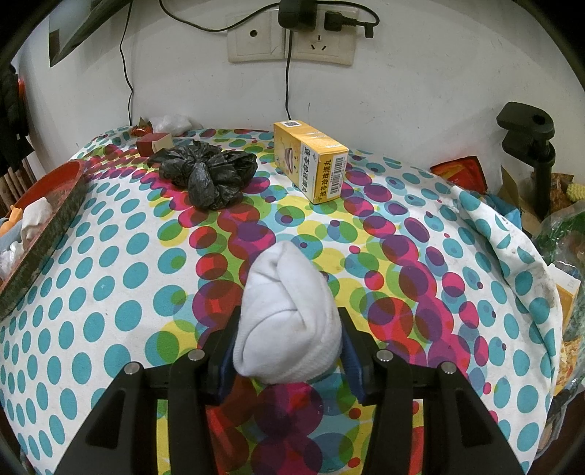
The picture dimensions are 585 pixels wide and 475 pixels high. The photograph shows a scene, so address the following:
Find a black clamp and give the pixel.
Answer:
(527, 139)

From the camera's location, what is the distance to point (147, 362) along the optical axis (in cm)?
10.4

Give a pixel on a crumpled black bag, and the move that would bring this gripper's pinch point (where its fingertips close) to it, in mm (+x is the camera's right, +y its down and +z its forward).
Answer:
[208, 172], offset (-70, -107, 50)

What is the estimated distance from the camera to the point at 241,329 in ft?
0.26

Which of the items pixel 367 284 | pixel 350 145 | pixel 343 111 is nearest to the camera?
pixel 367 284

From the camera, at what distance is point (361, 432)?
0.276ft

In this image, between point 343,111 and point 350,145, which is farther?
point 350,145

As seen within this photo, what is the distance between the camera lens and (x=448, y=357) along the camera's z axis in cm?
10.5

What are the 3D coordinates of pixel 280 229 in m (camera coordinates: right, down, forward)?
(-0.006, -0.018, 0.174)

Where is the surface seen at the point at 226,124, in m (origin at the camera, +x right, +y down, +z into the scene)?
(-0.100, -0.208, 0.313)

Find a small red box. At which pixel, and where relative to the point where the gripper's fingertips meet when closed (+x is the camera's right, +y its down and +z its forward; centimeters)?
(152, 143), offset (-19.3, -19.1, 11.9)

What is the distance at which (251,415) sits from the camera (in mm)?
91

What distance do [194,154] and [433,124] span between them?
284 millimetres

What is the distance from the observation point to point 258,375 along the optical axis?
0.07 meters

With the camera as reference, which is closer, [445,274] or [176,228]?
[445,274]

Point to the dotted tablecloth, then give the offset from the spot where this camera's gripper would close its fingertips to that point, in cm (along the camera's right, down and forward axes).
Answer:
(110, 292), offset (-13.9, -0.5, 0.3)

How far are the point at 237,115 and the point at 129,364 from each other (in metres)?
0.35

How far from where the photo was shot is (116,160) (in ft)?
0.92

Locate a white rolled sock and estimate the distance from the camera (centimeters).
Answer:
(289, 314), 7.8 centimeters

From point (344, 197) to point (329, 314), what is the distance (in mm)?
144

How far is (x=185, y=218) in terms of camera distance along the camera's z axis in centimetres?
18.2

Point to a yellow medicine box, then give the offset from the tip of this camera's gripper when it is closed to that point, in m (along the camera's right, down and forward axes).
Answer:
(311, 161), offset (0.017, -0.109, 0.040)

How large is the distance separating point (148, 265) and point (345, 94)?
11.25 inches
